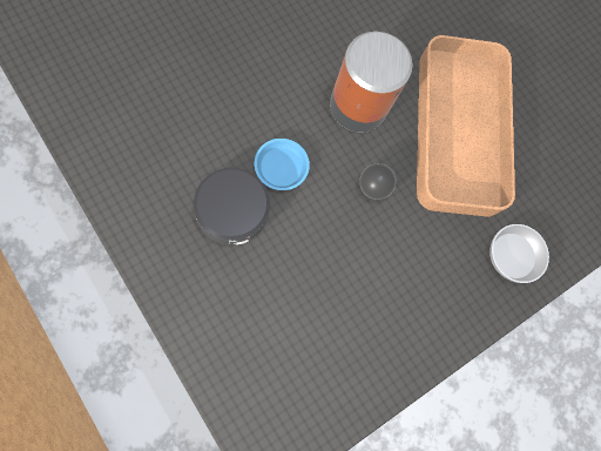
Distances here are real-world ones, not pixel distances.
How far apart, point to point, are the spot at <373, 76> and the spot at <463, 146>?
7.1 inches
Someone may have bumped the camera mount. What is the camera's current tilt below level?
75°
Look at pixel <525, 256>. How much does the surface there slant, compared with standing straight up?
90°
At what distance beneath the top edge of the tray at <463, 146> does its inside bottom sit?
1.1 inches
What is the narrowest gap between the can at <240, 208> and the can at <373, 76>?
5.1 inches
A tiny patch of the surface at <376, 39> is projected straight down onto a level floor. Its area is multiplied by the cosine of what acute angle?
2°
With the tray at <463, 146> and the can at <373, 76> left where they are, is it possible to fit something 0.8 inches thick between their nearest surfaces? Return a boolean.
true
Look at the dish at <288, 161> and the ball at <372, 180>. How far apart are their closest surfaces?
2.4 inches
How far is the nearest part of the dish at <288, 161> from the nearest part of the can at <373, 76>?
2.4 inches
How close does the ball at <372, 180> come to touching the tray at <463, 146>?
1.3 inches
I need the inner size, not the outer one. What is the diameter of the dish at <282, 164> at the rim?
2.4 inches
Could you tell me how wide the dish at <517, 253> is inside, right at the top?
2.7 inches
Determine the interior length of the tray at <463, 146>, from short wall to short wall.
8.6 inches
